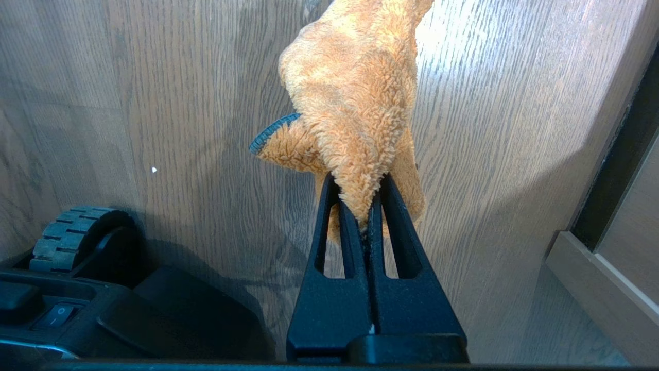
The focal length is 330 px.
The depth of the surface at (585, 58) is thirty-nine centimetres.
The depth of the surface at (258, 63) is forty centimetres.
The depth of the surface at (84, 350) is twenty-seven centimetres.
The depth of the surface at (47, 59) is forty-one centimetres.
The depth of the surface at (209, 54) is forty centimetres.
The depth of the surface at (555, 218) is forty-seven centimetres.
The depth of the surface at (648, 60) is thirty-eight centimetres.
